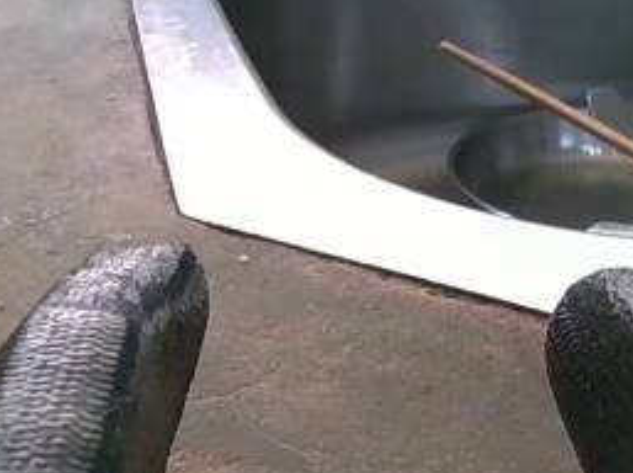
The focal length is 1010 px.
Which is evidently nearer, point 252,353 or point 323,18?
point 252,353

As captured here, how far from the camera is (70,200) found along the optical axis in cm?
19.9

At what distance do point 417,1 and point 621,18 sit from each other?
0.133 m

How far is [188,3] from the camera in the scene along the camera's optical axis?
30.7cm

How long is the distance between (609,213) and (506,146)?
0.275ft

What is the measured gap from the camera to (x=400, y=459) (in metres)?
0.131

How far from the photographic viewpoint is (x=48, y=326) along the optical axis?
81 mm

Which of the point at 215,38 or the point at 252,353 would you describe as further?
the point at 215,38

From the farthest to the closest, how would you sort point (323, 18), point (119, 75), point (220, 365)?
point (323, 18)
point (119, 75)
point (220, 365)

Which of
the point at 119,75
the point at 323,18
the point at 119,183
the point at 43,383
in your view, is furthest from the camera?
the point at 323,18

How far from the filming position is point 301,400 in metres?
0.142

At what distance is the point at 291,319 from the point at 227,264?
2.1 cm

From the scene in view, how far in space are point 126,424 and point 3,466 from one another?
11 millimetres

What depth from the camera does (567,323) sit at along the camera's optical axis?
0.357ft

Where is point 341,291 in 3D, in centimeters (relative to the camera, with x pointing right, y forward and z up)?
(0.4, 16.5, -0.9)

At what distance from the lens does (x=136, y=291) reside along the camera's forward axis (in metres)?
0.091

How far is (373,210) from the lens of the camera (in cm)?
18.7

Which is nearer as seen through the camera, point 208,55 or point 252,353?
point 252,353

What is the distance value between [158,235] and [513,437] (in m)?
0.080

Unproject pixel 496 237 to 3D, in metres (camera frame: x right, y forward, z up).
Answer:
(0.031, 0.176, 0.000)

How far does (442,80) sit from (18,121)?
0.411 meters

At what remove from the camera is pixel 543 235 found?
0.176 m

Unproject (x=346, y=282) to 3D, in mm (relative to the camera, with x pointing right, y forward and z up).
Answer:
(5, 168, -8)
